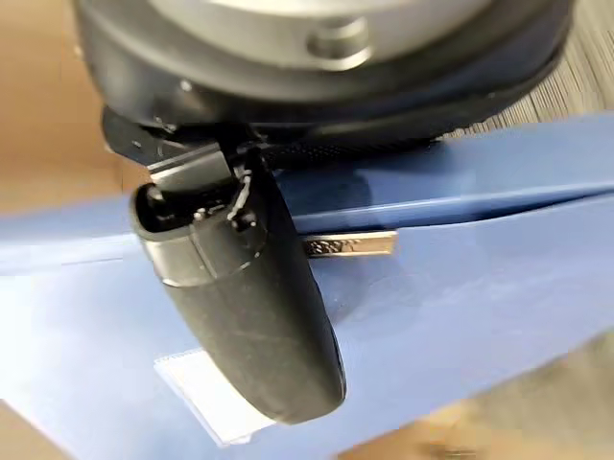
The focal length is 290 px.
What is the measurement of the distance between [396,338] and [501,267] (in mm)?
50

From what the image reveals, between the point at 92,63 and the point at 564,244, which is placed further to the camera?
the point at 564,244

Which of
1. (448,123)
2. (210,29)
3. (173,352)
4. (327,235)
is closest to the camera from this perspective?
(210,29)

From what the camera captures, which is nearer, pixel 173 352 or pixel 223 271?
pixel 223 271

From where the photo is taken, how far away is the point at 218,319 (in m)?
0.06

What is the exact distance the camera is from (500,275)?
0.362ft

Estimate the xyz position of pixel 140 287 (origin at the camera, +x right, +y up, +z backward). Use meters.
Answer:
(-0.051, -0.015, -0.091)

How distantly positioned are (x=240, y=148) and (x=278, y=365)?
49 millimetres

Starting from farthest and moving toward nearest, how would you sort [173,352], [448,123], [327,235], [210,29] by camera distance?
[173,352] > [327,235] > [448,123] > [210,29]

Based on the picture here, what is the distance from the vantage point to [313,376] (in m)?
0.07

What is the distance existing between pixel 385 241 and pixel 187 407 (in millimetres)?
123

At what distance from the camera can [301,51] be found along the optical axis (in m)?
0.04

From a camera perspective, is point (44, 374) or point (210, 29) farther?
point (44, 374)

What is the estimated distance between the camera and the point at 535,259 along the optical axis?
10.8 cm

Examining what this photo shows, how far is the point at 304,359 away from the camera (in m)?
0.07

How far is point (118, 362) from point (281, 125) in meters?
0.11

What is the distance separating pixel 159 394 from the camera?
5.07 inches

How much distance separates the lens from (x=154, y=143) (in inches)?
2.15

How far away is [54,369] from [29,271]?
4.9 cm

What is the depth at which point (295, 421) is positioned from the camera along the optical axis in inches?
3.11

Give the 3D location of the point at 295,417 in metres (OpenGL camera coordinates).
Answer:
(-0.003, -0.047, -0.078)

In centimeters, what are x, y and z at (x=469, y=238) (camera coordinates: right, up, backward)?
(5.3, 0.1, -9.6)

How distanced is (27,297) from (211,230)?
8.0 centimetres
